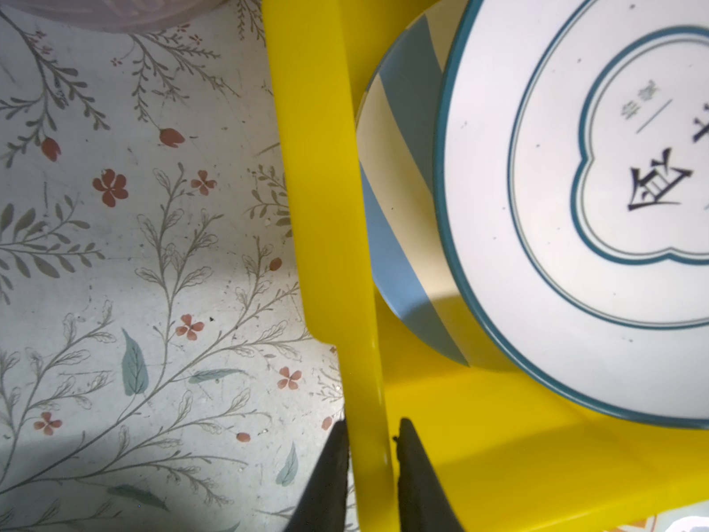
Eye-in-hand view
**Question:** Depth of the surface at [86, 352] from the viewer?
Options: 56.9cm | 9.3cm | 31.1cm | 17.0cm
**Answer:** 17.0cm

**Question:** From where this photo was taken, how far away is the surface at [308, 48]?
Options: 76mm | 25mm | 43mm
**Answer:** 76mm

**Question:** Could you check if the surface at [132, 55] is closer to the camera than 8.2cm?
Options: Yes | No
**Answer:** No

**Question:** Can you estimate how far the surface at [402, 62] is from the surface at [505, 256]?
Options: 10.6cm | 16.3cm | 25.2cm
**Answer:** 10.6cm

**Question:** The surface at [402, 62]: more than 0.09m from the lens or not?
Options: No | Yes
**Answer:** Yes

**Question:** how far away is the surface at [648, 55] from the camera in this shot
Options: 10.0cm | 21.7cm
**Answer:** 10.0cm

